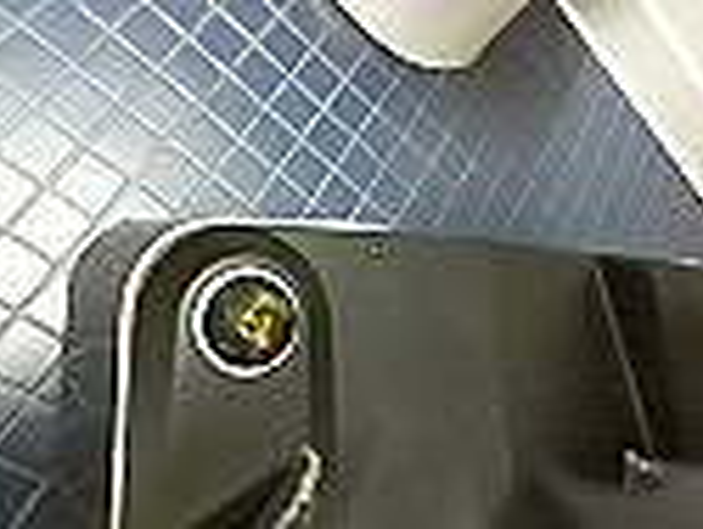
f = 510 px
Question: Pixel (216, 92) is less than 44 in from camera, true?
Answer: Yep

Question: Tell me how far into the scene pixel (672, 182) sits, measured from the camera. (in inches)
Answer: Approximately 39.8 in

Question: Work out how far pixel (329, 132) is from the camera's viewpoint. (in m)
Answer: Approximately 0.625 m

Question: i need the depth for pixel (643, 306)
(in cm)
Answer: Approximately 43.3 cm

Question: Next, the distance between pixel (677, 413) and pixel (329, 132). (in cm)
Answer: Approximately 47.0 cm

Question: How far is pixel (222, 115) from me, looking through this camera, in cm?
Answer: Approximately 56.5 cm

